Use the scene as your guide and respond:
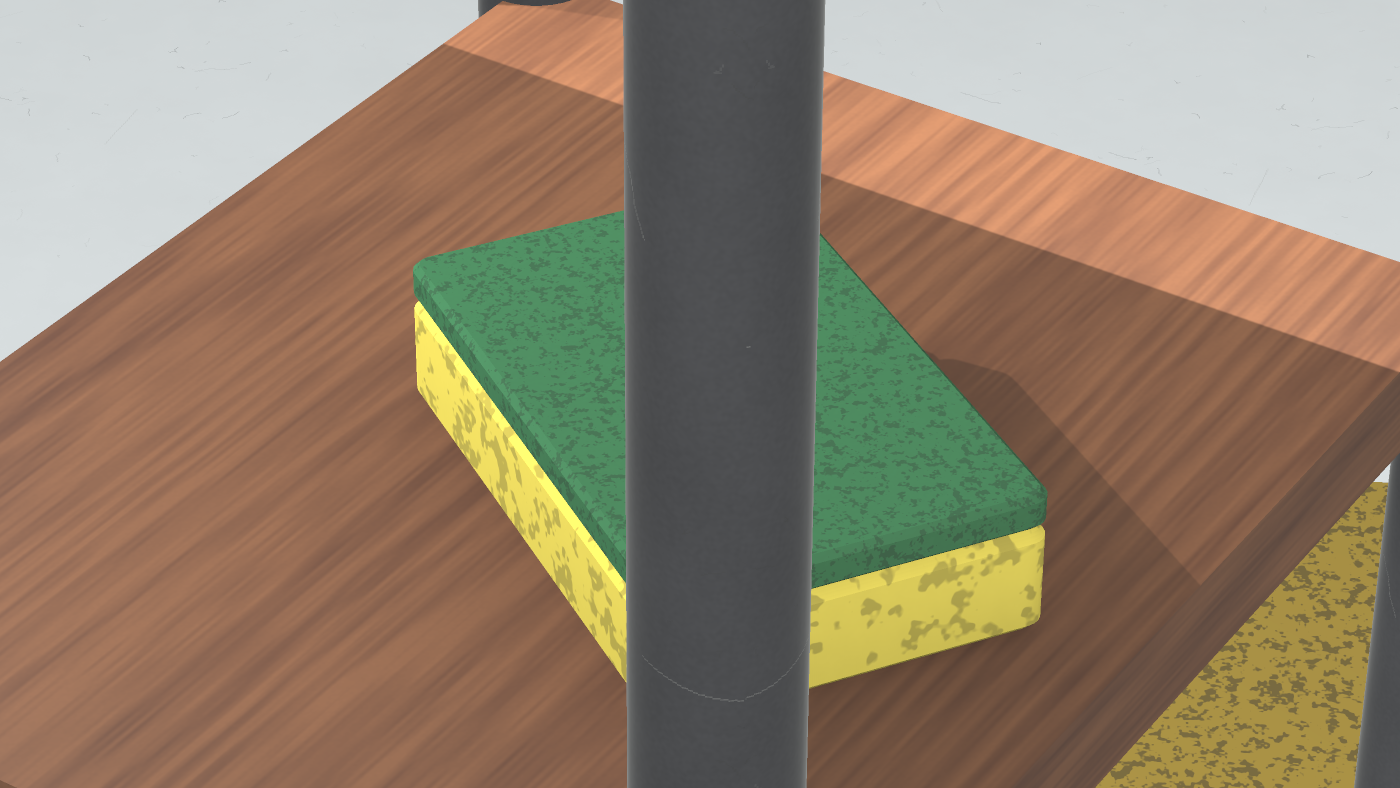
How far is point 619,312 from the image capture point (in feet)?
2.22

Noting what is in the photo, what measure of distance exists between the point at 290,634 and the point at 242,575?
0.053 feet

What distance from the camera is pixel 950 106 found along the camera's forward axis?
9.254 feet

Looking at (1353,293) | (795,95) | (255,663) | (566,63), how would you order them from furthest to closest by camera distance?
(566,63)
(1353,293)
(255,663)
(795,95)

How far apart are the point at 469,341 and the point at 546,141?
100 mm

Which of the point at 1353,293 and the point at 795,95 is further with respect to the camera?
the point at 1353,293

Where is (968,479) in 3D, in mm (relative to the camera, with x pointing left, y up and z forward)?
(-38, -12, 641)

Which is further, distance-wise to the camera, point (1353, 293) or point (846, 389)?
point (1353, 293)

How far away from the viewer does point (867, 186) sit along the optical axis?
752 mm

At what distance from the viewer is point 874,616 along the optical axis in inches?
25.05

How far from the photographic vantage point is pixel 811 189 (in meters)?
0.49

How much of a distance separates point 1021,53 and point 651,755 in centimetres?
236.9

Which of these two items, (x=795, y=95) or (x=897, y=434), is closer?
(x=795, y=95)

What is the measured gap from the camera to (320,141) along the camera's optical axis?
0.76 m

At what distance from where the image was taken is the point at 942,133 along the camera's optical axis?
0.77 meters

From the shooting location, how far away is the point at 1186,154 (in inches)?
109.25

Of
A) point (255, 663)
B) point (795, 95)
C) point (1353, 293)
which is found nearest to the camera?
point (795, 95)

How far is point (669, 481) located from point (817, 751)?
5.22 inches

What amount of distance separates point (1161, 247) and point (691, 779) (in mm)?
233

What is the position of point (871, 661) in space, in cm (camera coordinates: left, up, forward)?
(-2.4, -3.8, 64.1)

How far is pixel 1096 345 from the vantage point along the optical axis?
713 millimetres

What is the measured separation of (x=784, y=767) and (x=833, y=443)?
0.406ft

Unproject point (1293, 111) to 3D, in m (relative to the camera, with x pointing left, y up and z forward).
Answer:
(-0.370, 0.176, 2.818)
